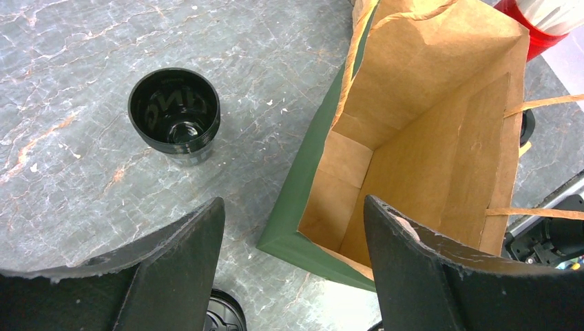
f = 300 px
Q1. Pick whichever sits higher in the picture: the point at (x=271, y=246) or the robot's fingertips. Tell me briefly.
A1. The robot's fingertips are higher in the picture.

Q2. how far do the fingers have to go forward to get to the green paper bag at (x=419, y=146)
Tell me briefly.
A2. 5.2 inches in the pointing direction.

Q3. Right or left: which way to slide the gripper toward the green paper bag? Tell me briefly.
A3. The answer is right.

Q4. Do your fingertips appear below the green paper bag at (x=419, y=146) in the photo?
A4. Yes.

